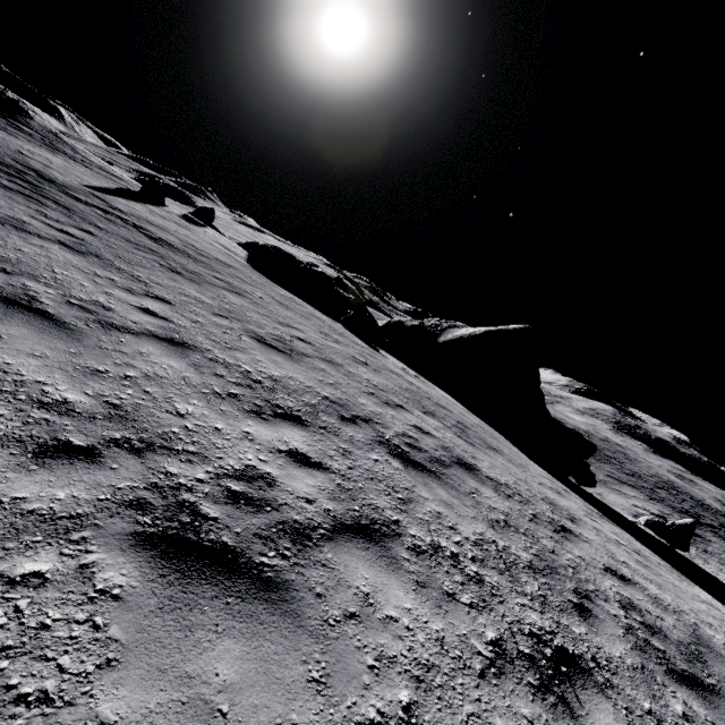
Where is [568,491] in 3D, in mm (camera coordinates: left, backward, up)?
(-6882, -12133, -4303)

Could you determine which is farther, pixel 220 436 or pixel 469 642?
pixel 220 436

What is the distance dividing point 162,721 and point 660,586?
904cm

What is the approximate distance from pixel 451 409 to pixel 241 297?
8018 mm

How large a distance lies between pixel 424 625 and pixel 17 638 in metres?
2.66

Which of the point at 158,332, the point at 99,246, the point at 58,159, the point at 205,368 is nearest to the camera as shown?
the point at 205,368

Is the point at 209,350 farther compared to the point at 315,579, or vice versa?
the point at 209,350

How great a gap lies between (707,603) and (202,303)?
44.0ft

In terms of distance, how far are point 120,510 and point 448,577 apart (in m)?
3.11

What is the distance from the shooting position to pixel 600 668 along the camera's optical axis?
12.0 feet

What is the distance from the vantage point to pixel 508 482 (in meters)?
8.09

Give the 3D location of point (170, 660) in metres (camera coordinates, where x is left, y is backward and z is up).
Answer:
(1.03, -1.95, -1.60)

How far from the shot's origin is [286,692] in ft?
6.80

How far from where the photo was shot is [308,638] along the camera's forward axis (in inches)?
95.4

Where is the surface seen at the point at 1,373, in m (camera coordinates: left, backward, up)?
(3.27, -3.29, -0.10)

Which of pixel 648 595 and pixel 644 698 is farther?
pixel 648 595

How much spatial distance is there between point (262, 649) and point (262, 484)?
5.17ft

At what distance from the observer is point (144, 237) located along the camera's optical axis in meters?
12.1

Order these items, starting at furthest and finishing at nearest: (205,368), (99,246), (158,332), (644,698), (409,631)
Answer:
1. (99,246)
2. (158,332)
3. (205,368)
4. (644,698)
5. (409,631)

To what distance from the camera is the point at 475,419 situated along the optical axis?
14.8 metres

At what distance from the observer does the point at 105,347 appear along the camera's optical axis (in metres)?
4.58

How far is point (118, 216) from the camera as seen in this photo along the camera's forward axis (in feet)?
42.8

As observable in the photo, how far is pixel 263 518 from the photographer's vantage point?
127 inches
